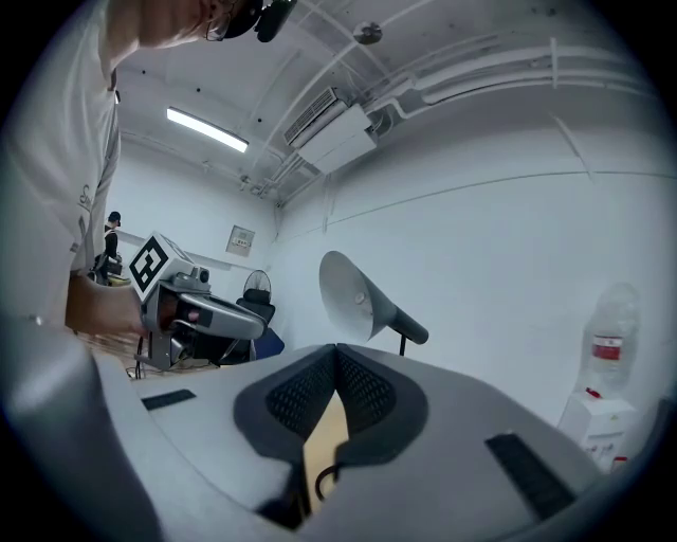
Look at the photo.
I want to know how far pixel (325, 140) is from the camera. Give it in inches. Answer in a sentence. The depth of pixel (325, 140) is 57.7 in.
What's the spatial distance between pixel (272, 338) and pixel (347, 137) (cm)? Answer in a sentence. The distance of pixel (272, 338) from pixel (347, 137) is about 214.0 cm.
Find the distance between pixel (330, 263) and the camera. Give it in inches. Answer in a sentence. The z-distance from the camera to pixel (330, 263) is 10.9 in.
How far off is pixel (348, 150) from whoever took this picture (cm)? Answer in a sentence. Pixel (348, 150) appears at a camera distance of 157.6 cm.
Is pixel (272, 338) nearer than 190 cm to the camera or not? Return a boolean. True
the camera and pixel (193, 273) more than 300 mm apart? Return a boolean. False
